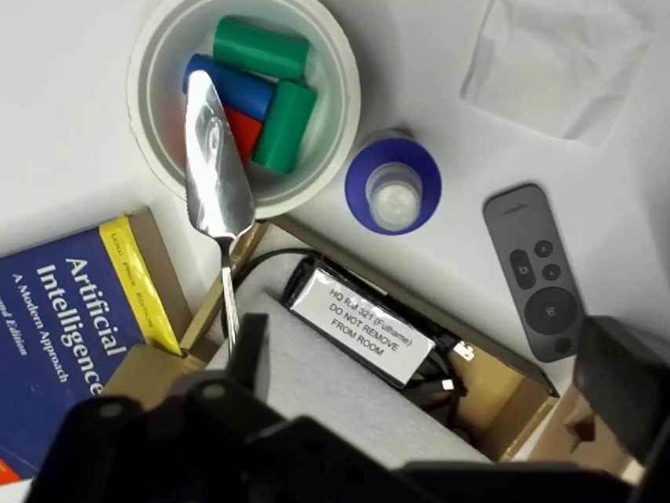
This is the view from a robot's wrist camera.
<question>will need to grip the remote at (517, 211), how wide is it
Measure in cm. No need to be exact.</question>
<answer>Around 5 cm across.</answer>
